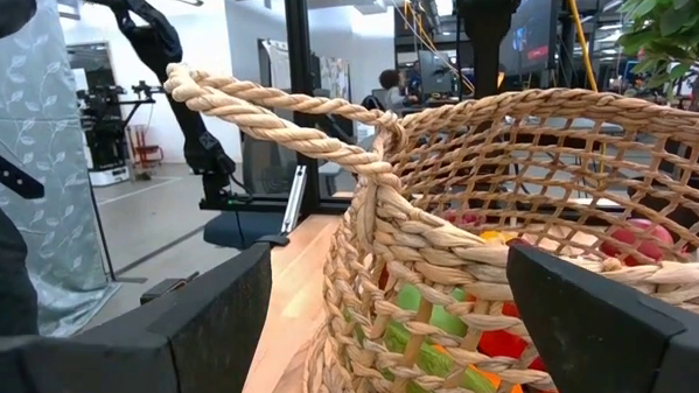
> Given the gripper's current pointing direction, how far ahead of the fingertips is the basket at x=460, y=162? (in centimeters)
27.0 centimeters
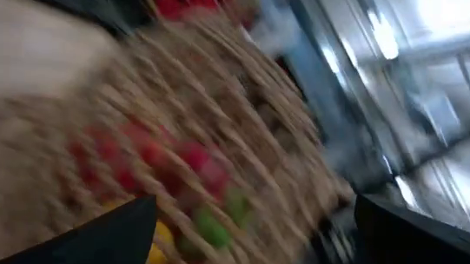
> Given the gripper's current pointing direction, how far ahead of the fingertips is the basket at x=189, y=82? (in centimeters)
13.3 centimeters
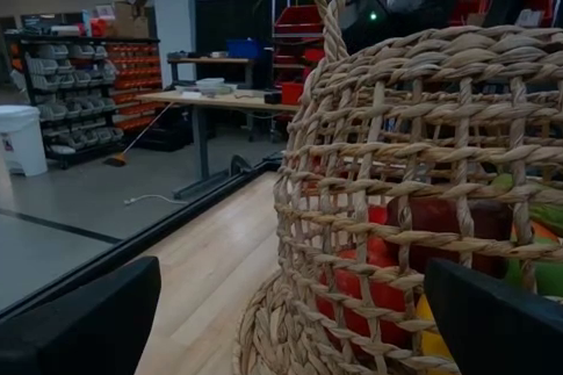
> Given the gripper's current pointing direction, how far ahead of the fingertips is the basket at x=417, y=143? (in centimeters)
9.3 centimeters
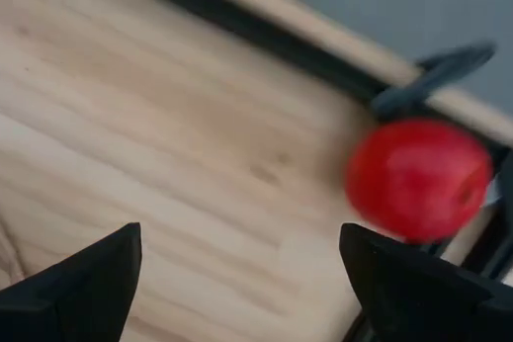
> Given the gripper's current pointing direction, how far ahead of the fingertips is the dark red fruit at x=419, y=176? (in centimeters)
8.2 centimeters
